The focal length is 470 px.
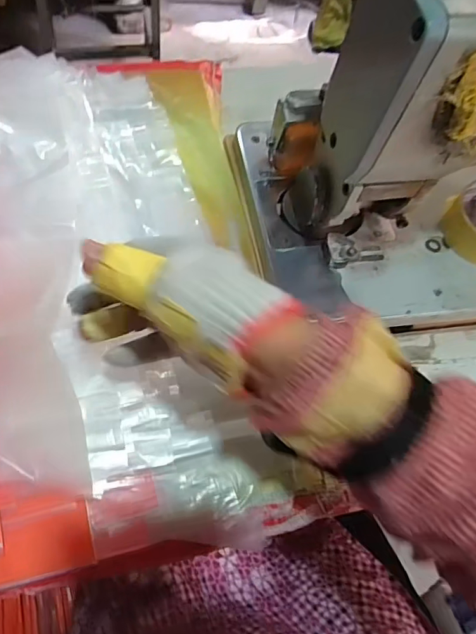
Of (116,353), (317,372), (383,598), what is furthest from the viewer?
(383,598)

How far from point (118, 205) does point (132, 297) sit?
22.6cm

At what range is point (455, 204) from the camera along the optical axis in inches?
17.86

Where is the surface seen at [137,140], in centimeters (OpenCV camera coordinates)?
(-10.5, -17.9, 47.5)

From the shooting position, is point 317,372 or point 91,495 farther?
point 91,495

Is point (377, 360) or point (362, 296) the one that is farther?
point (362, 296)

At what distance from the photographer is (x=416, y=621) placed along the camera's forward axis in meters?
0.46

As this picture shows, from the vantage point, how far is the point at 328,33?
1.171 ft

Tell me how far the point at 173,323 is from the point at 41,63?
401 millimetres

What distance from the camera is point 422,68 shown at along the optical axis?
0.909 ft

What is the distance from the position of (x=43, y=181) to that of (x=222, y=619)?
0.44 m

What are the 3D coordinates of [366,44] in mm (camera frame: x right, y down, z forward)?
(78, -172, 318)

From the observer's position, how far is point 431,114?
30.8 cm

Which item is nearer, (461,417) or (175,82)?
(461,417)

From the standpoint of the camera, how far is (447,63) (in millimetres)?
277

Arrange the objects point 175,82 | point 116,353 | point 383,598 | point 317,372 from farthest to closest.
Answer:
point 175,82 > point 383,598 > point 116,353 > point 317,372

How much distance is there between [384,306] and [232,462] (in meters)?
0.19

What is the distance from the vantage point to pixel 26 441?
1.003 feet

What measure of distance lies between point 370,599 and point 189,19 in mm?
2193

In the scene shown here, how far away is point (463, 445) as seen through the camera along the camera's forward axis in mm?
243

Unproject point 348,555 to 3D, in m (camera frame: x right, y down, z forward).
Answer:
(0.114, 0.254, 0.501)

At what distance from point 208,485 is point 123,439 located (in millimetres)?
73

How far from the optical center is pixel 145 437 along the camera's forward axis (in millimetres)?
334
